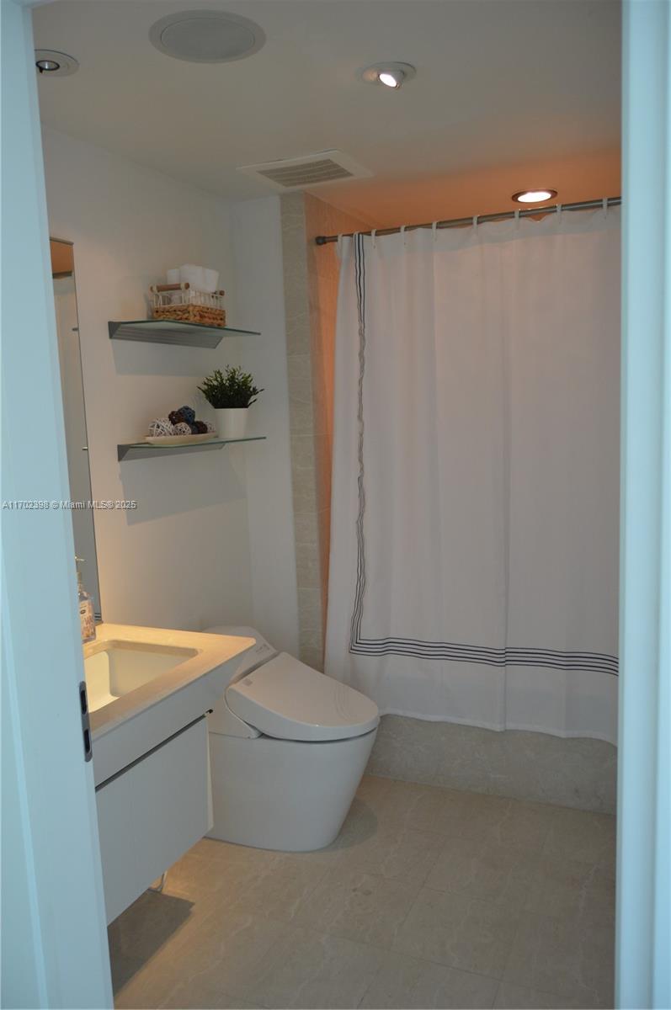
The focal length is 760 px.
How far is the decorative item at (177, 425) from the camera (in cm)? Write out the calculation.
Endpoints: (148, 433), (213, 431)
Real size: about 21.9 cm
Size in the image = sqrt((213 - 148)^2 + (433 - 431)^2) = 65 px
Depth = focal length * real size / size in the image = 760 * 21.9 / 65 = 256.1 cm
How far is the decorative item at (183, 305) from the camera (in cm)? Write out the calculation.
Endpoints: (148, 299), (225, 308)
Real size: about 26.0 cm
Size in the image = sqrt((225 - 148)^2 + (308 - 299)^2) = 78 px
Depth = focal length * real size / size in the image = 760 * 26.0 / 78 = 253.3 cm
